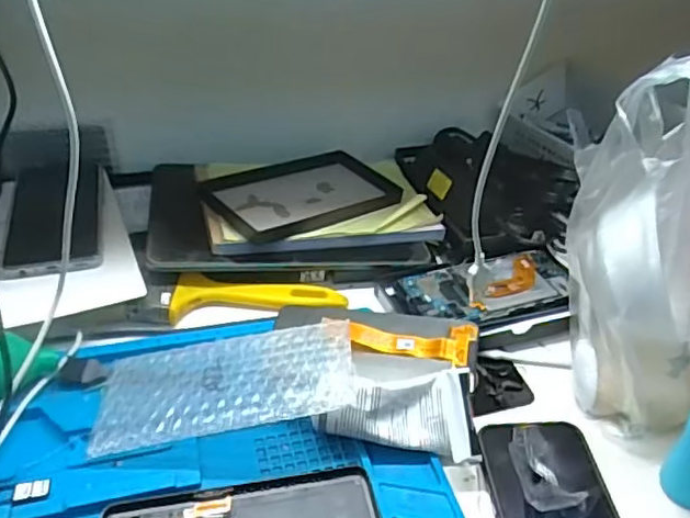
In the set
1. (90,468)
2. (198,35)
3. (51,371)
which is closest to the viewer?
(90,468)

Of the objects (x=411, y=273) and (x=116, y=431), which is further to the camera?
(x=411, y=273)

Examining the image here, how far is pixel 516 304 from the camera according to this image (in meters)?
0.548

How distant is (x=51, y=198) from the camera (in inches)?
25.40

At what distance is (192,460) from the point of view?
42.1 centimetres

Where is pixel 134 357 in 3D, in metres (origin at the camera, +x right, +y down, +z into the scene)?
(-0.155, 0.072, 0.480)

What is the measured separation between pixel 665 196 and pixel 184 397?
336 mm

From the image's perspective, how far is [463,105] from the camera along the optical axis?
28.50 inches

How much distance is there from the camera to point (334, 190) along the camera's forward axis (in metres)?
0.637

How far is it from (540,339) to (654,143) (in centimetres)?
18.0

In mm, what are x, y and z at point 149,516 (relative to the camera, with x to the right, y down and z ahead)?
(-116, 153, 387)

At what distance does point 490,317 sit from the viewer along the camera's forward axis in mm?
534

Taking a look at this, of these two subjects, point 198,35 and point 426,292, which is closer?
point 426,292

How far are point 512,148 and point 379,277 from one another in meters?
0.237

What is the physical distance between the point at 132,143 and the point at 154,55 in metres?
0.091

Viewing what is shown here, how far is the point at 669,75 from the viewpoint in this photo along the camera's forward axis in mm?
403

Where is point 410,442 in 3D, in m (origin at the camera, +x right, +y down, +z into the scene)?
(0.044, 0.122, 0.430)

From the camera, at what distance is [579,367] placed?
487 millimetres

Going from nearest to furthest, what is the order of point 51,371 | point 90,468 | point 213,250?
point 90,468, point 51,371, point 213,250

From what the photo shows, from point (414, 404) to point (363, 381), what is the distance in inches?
1.59

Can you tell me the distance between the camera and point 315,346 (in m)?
0.452

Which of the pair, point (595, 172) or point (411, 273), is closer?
point (595, 172)

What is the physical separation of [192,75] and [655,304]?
19.71 inches
